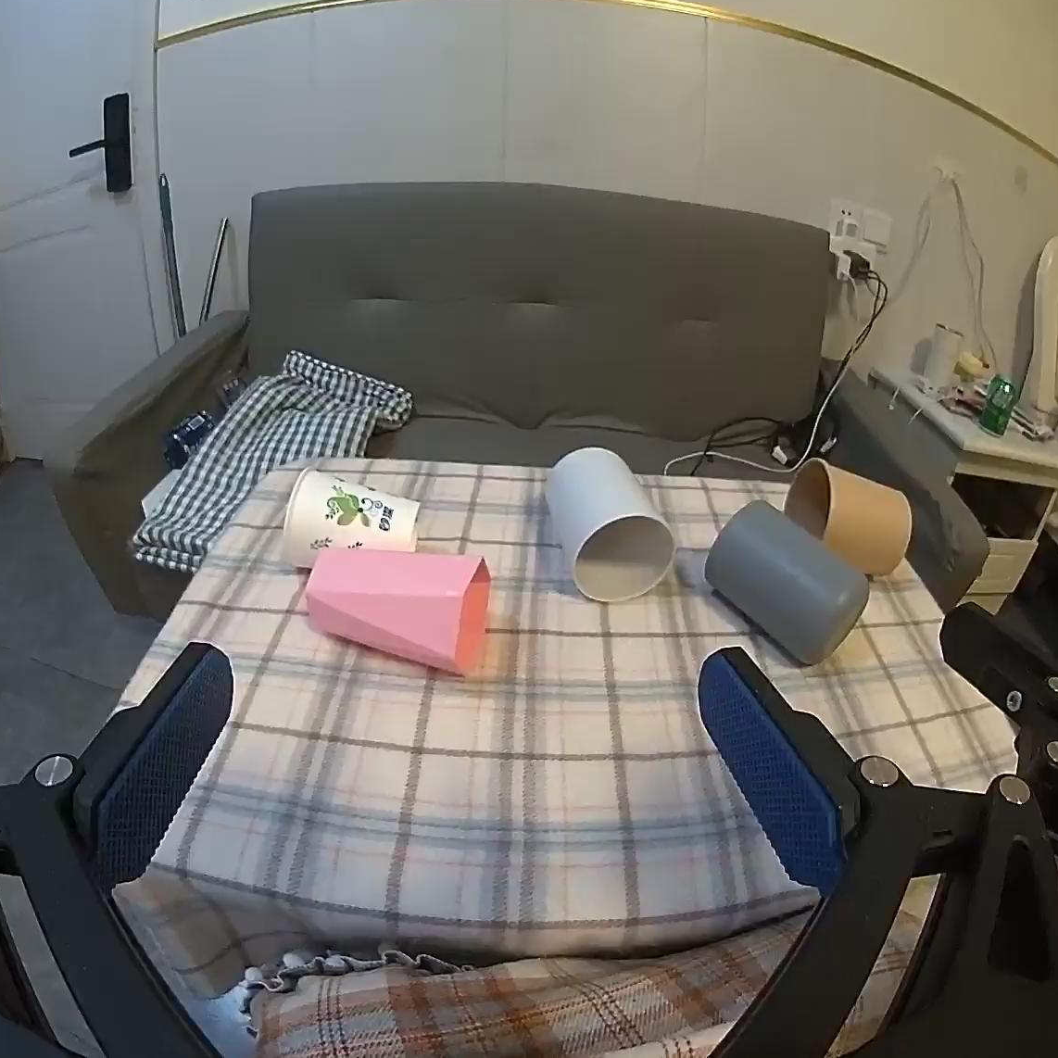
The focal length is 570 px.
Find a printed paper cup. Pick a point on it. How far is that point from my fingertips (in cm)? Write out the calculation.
Where the fingertips would meet: pixel (463, 638), depth: about 13.1 cm
Printed paper cup: pixel (351, 515), depth: about 36.0 cm
Ahead = object depth - fingertip depth = 36.0 - 13.1 = 22.9 cm
Right of the fingertips: about -7.2 cm
Down from the fingertips: about -1.8 cm
Distance = sqrt(ahead^2 + right^2 + down^2) = sqrt(22.9^2 + (-7.2)^2 + (-1.8)^2) = 24.1 cm
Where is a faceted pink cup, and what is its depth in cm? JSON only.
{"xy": [402, 610], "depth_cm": 29.8}
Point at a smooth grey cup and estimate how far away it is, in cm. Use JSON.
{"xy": [787, 582], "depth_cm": 31.0}
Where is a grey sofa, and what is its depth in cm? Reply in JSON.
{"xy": [541, 316], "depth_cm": 101.0}
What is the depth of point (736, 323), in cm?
95.8
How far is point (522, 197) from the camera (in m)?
0.940
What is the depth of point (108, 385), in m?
1.375
